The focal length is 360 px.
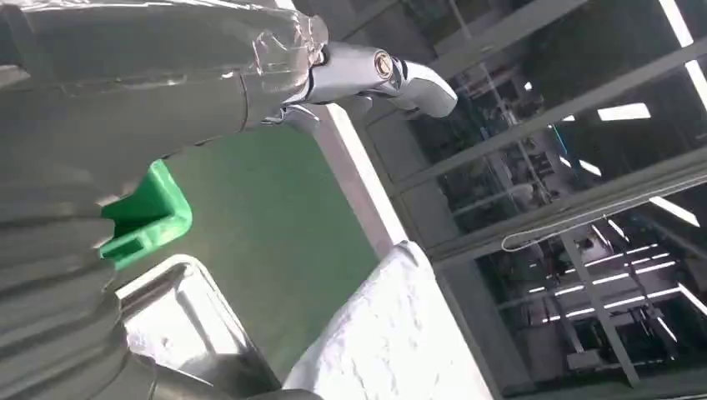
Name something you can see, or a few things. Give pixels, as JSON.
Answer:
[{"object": "parcel", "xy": [392, 342]}, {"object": "dark green tabletop", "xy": [276, 226]}]

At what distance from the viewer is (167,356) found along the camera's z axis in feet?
0.804

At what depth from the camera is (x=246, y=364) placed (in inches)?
10.93

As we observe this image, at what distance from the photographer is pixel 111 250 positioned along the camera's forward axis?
20.9 cm
